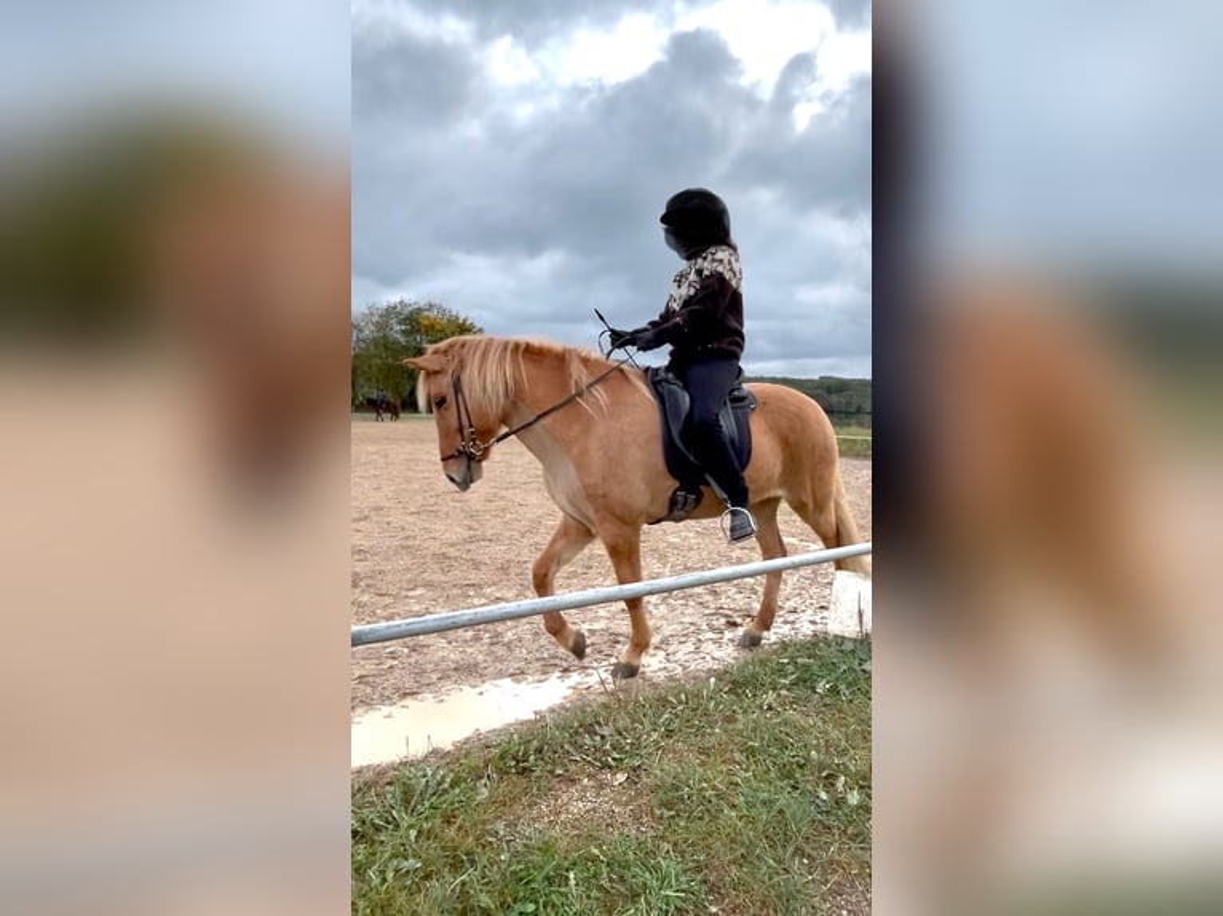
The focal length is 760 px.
Question: Roughly how long would you say the palomino pony is? Roughly is fine. Write numbers in words.
Answer: two hundred fifteen centimetres

Question: Roughly how long would you say the rider at (703, 335) is? Roughly is fine. Write numbers in words.
Answer: one hundred forty-eight centimetres

